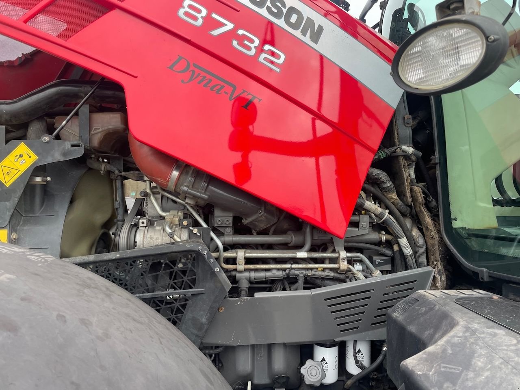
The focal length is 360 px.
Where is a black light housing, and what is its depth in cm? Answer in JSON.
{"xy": [449, 55], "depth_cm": 65.7}
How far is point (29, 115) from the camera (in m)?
1.041
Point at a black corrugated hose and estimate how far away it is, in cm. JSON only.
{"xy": [392, 228], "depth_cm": 115.8}
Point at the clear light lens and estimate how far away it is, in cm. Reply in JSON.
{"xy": [442, 57], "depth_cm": 66.4}
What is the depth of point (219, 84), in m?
0.933
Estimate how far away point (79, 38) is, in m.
0.901
